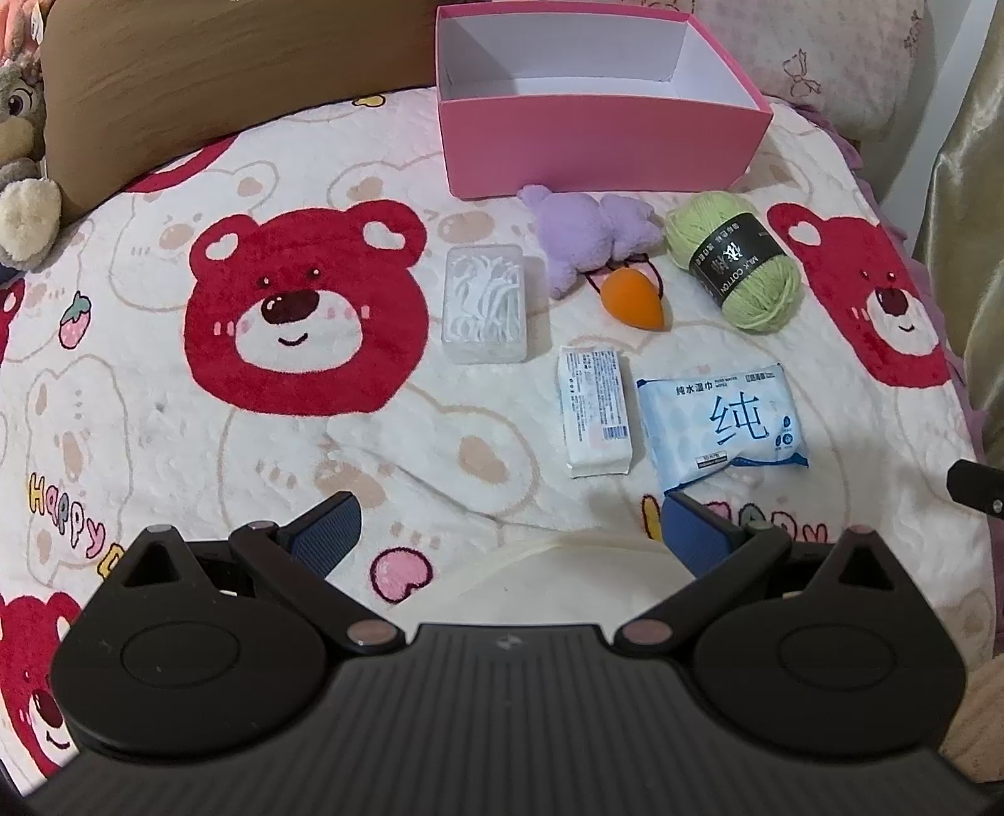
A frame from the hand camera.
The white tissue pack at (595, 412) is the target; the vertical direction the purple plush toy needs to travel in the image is down.
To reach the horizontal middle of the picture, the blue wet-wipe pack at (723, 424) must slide left.
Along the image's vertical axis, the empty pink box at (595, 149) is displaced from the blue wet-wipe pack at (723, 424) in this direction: up.
